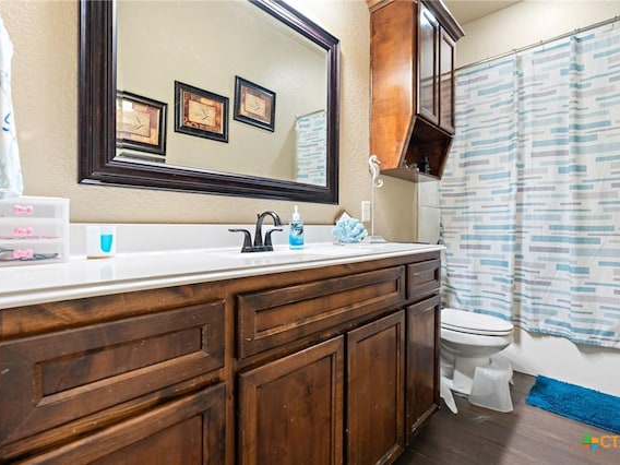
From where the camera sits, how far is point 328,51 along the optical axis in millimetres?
1691

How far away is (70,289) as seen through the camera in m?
0.51

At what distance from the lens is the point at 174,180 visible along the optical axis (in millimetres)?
1125

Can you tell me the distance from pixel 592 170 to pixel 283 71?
2046mm

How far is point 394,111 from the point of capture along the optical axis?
6.11ft

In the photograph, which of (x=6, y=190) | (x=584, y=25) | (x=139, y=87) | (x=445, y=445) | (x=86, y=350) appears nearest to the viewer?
(x=86, y=350)

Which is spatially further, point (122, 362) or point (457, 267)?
point (457, 267)

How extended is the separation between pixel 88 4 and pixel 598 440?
2.76 meters

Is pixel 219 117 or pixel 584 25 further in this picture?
pixel 584 25

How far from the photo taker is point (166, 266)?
73 cm

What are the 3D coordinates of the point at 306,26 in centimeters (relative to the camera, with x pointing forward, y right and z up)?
(157, -2, 101)

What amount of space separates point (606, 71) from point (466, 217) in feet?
4.06

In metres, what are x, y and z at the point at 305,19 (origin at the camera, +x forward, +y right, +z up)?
(1.57, -0.02, 1.05)

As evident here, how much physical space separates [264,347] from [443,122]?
6.34 feet

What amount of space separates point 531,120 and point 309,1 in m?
1.74

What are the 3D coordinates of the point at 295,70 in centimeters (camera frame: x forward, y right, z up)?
(156, -7, 79)

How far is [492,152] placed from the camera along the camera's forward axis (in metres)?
2.39

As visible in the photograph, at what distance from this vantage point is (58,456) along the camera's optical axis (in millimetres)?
497

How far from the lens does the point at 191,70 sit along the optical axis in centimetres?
119

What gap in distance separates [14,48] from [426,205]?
95.7 inches

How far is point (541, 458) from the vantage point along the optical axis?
1.43 m

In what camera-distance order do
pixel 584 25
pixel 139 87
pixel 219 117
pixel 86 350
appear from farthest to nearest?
pixel 584 25 → pixel 219 117 → pixel 139 87 → pixel 86 350

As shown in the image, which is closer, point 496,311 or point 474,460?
point 474,460
